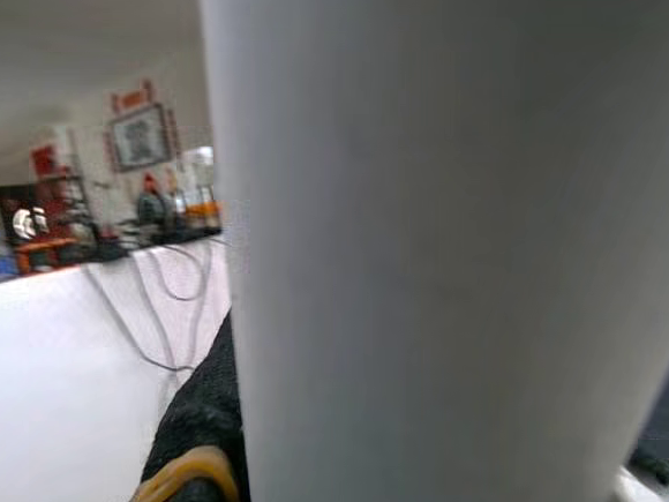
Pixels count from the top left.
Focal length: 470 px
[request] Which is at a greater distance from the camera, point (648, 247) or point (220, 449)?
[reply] Point (220, 449)
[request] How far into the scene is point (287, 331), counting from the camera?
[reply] 50 millimeters
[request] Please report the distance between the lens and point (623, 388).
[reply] 50 millimeters
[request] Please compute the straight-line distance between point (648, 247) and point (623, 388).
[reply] 17 millimeters
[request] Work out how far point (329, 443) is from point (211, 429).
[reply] 22 millimeters
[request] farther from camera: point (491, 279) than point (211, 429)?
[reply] No
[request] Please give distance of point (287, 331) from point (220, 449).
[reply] 26 millimeters
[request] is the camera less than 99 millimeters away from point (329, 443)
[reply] Yes
